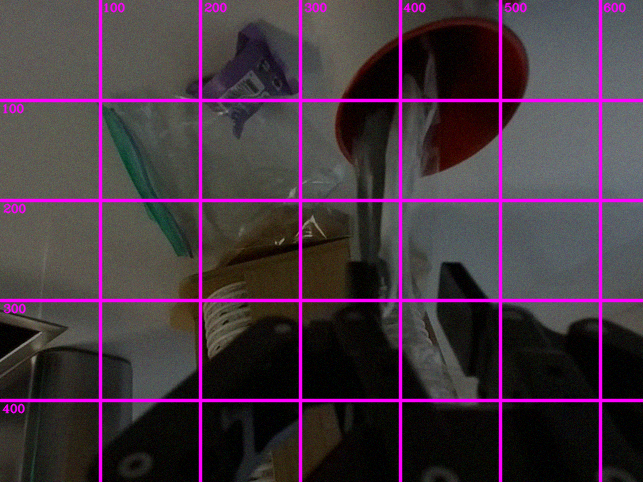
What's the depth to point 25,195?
34.9 cm
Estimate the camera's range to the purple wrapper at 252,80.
28.8 cm
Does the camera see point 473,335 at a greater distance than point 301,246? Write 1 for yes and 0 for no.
0
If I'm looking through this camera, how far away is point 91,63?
28.0 cm
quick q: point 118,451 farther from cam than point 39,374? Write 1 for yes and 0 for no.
0
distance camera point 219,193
38.1 cm
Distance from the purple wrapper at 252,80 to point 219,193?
11.6 cm
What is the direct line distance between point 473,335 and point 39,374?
53.4 cm
